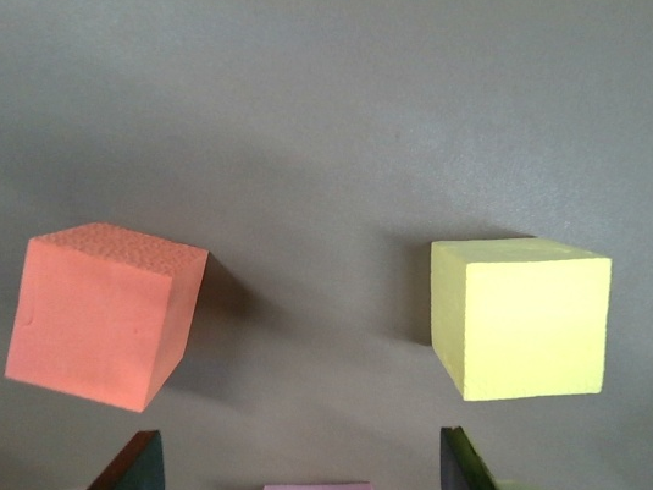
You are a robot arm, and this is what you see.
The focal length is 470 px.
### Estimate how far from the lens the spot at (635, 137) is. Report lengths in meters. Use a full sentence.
The distance between the lens and the spot at (635, 137) is 0.240 meters.

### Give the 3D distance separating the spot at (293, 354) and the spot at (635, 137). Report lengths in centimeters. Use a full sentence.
In the real scene, the spot at (293, 354) and the spot at (635, 137) are separated by 21.1 centimeters, point to point.

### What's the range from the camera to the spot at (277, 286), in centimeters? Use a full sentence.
Looking through the camera, the spot at (277, 286) is about 25.1 centimeters away.

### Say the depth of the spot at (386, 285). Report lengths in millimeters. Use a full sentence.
From the viewpoint of this photo, the spot at (386, 285) is 251 millimeters away.

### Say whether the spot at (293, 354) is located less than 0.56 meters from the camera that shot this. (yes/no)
Yes.

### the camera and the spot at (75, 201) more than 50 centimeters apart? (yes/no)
No.

